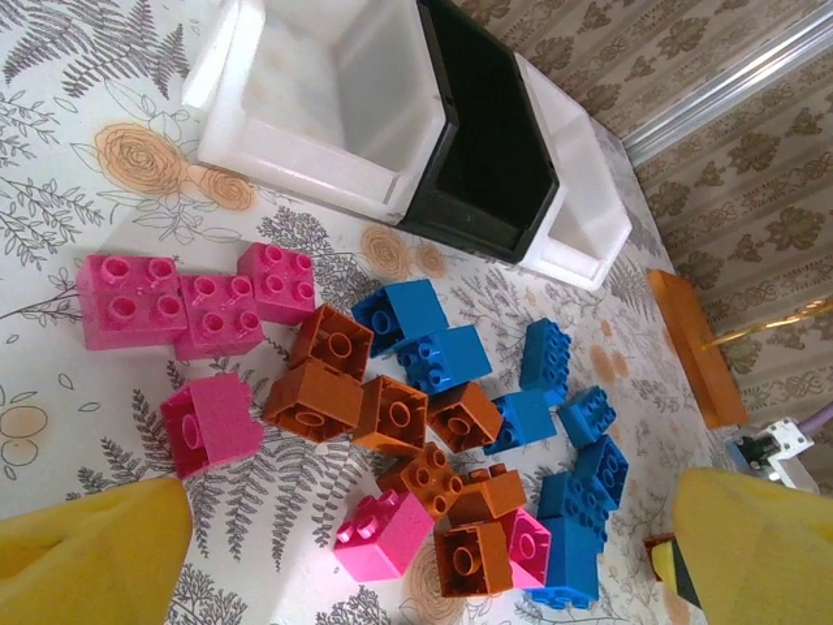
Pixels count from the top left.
**Suppose a laser rangefinder on the camera measures both. Which reflection returns later, the pink brick at pixel column 212, row 430 or the orange-brown lego at pixel column 464, row 417?**
the orange-brown lego

**A person faces the camera. To push the pink brick at pixel column 212, row 430 toward the pink lego at pixel column 378, row 543, which way should they slide it, their left or right?**
left

**If the picture were flipped upside down, would the orange-brown lego at pixel column 464, row 417 be above the pink lego at pixel column 378, row 543?**
no

**If fog creeps into the image from the bottom edge, which of the pink brick at pixel column 212, row 430 or the pink lego at pixel column 378, row 543 is swallowed first?**
the pink lego

**From the camera's angle, does the pink brick at pixel column 212, row 430 head right if it's pushed away from the pink lego at pixel column 378, row 543?**
no

